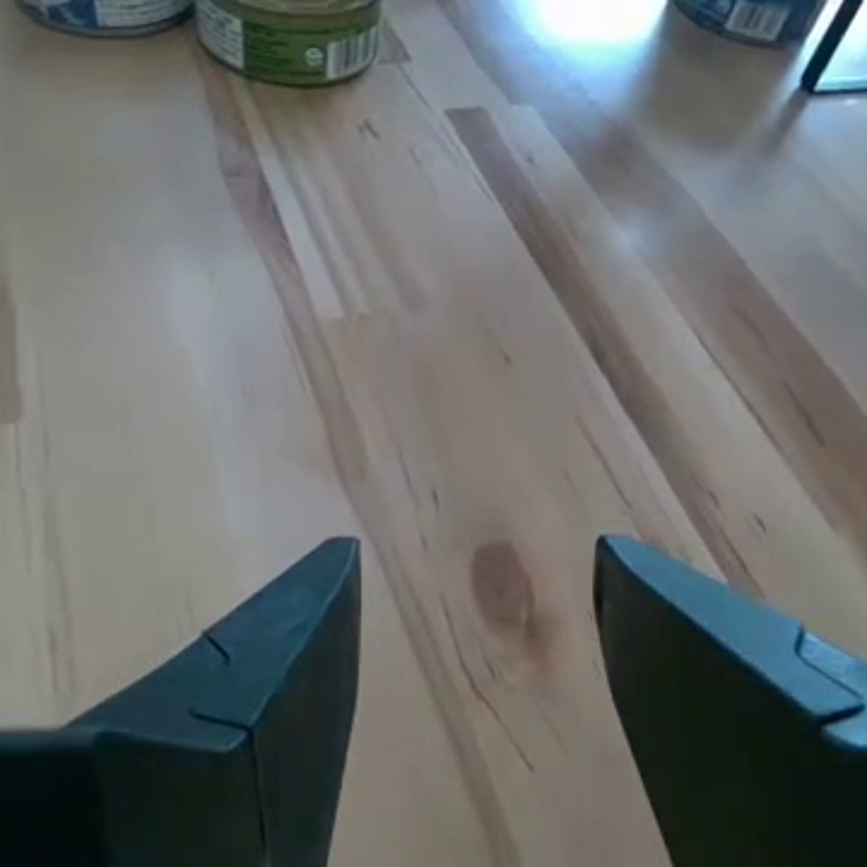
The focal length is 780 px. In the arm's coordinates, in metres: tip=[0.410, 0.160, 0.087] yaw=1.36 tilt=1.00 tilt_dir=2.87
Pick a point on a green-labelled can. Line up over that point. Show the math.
Green-labelled can: pixel (299, 44)
Going straight down, the gripper lands at: (420, 752)
Gap right in the picture ≈ -0.055 m
Gap up in the picture ≈ 0.275 m
Picture right, in the arm's axes = (cos(yaw), sin(yaw)) = (cos(1.36), sin(1.36)) = (0.209, 0.978)
Picture up, in the arm's axes = (-sin(yaw), cos(yaw)) = (-0.978, 0.209)
Move = gap right × picture right + gap up × picture up = -0.055 × (0.209, 0.978) + 0.275 × (-0.978, 0.209) = (-0.280, 0.004) m
Target = tip + move = (0.410, 0.160) + (-0.280, 0.004) = (0.130, 0.164) m
Distance to move = √((-0.280)² + 0.004²) = 0.280 m
Lined up already (within 0.02 m)? 0.280 ≥ 0.02, so no
